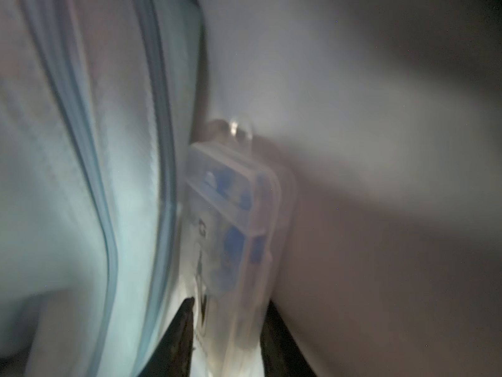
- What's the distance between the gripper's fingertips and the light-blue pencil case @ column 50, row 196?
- 8.5 centimeters
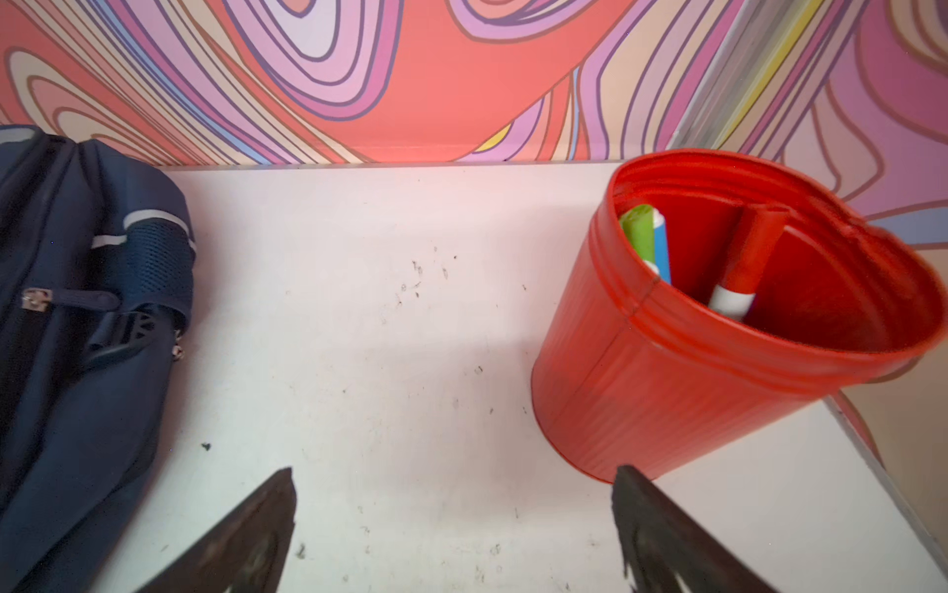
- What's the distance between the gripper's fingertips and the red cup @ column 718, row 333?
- 9.0 centimeters
